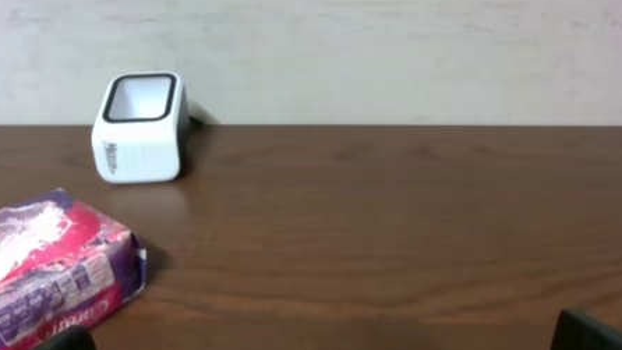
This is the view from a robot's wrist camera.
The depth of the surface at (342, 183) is 48cm.
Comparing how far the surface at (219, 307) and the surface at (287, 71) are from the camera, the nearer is the surface at (219, 307).
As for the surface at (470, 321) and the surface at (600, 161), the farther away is the surface at (600, 161).
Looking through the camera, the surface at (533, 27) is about 54cm away.
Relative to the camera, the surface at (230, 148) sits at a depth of 56cm.
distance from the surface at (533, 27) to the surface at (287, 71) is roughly 30cm
